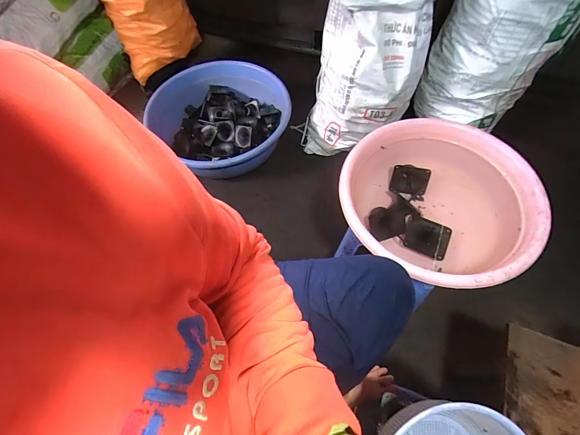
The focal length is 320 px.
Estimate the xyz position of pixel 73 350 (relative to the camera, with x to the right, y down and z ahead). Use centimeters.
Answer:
(-9.9, 6.1, 14.5)

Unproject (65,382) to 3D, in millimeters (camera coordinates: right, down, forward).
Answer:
(-99, 73, 140)

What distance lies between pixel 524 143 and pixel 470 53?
51.6 centimetres

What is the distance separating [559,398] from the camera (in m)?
0.599

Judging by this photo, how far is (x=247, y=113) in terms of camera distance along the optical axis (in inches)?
59.83

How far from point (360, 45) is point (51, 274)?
117.2 cm

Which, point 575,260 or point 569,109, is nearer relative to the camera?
point 569,109

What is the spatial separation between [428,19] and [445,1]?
1.277ft

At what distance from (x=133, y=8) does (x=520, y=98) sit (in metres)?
1.668

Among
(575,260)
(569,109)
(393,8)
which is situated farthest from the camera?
(575,260)

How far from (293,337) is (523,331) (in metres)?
0.620

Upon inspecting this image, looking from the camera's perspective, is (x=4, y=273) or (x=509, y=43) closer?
(x=4, y=273)

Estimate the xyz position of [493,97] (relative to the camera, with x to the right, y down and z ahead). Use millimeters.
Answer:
(798, -472, 1236)

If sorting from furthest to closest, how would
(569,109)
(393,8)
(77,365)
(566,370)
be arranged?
1. (569,109)
2. (393,8)
3. (566,370)
4. (77,365)

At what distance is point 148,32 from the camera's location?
4.727 ft

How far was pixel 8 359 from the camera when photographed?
12.3cm

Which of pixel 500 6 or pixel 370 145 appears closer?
pixel 370 145

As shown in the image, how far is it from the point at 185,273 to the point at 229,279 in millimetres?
86

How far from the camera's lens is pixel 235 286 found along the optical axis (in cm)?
29.3

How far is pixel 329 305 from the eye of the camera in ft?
1.465

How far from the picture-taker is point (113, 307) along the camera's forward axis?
16.3 cm

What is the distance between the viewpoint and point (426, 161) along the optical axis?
819mm

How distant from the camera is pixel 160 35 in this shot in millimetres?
1436
